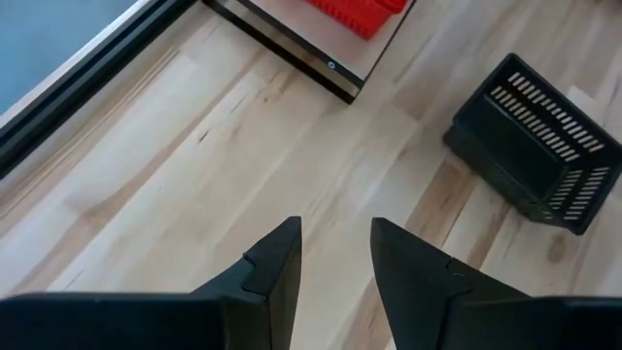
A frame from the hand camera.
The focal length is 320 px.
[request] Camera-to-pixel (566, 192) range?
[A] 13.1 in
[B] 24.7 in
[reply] [A] 13.1 in
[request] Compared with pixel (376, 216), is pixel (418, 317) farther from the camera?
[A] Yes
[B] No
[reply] [B] No
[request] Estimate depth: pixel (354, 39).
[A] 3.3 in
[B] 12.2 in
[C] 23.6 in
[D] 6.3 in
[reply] [B] 12.2 in
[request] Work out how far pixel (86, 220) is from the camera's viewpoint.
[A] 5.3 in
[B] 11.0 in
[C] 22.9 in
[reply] [B] 11.0 in
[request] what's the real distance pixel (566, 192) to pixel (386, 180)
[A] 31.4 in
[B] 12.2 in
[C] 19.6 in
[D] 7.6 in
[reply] [D] 7.6 in
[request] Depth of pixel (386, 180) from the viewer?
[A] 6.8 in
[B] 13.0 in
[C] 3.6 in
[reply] [B] 13.0 in
